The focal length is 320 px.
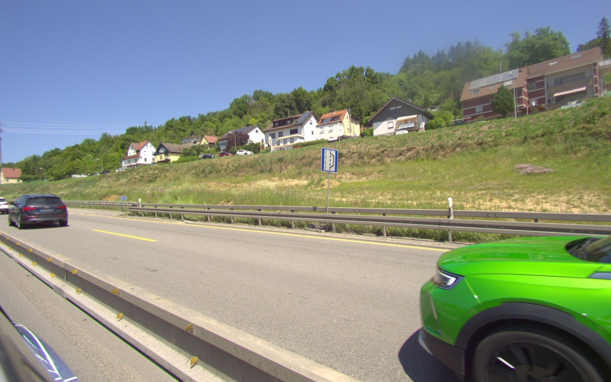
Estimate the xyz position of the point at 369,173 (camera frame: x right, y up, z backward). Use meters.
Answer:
(7.77, 2.01, -39.50)

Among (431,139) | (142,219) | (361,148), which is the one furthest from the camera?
(361,148)

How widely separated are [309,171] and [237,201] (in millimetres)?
25249

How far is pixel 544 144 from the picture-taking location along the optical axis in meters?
29.1

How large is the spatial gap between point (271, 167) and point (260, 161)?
580 centimetres

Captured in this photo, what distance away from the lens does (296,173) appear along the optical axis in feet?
165

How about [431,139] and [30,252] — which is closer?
[30,252]

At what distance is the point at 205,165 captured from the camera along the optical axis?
6728 centimetres

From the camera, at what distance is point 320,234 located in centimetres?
1115

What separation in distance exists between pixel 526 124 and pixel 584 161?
44.9ft

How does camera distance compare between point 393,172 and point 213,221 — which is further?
point 393,172

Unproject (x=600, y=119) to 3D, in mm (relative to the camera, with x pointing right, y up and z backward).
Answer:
(24615, 5792, -27390)

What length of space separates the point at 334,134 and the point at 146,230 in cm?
6235

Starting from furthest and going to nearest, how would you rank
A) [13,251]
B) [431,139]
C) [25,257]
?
[431,139]
[13,251]
[25,257]

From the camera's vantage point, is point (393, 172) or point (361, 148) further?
point (361, 148)

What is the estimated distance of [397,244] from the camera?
9.07 metres

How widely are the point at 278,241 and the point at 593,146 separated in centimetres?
2729

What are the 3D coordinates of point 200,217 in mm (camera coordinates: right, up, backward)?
(-6045, -1463, -18506)

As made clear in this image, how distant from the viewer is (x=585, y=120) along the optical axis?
28514 millimetres

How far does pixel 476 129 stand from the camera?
3937cm

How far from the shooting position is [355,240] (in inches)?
390

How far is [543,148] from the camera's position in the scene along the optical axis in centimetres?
2809

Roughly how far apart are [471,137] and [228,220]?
109 ft
